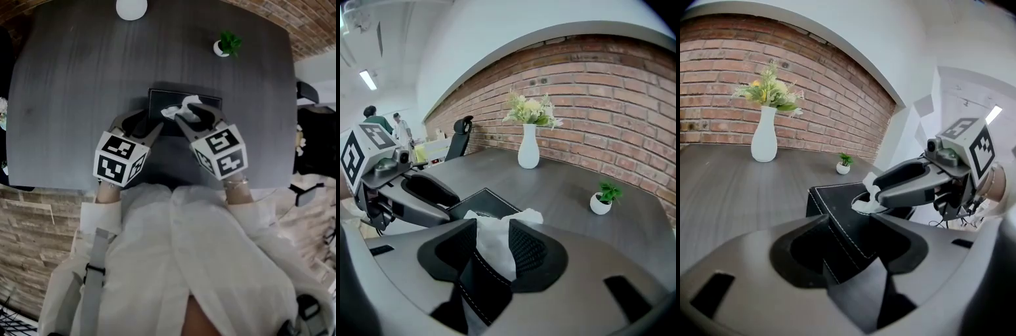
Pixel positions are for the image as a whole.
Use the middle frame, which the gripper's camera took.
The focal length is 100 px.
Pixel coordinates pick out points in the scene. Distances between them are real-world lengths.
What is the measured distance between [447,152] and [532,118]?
46.35 inches

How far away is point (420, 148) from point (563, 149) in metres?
1.721

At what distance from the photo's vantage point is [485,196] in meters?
0.173

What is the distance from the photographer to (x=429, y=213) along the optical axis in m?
0.088

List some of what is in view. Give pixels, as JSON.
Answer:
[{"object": "tissue", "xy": [495, 246]}]

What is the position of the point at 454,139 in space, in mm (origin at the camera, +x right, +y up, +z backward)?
(-554, 305, -922)

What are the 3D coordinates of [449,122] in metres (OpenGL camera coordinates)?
(-0.876, 0.716, -1.288)

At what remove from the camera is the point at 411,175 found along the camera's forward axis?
0.375 ft

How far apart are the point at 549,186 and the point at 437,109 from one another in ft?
7.488

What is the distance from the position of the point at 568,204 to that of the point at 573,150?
0.345 m

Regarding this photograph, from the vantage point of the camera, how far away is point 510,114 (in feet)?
1.436

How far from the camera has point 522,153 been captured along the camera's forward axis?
46.5cm

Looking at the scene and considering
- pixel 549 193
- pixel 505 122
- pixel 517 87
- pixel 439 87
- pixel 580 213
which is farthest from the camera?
pixel 439 87

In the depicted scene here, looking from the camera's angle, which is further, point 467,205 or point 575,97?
point 575,97

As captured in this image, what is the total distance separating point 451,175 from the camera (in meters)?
0.434

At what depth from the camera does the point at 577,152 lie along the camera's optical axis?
18.93 inches

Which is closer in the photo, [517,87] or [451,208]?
[451,208]

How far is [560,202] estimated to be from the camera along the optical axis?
0.279 meters
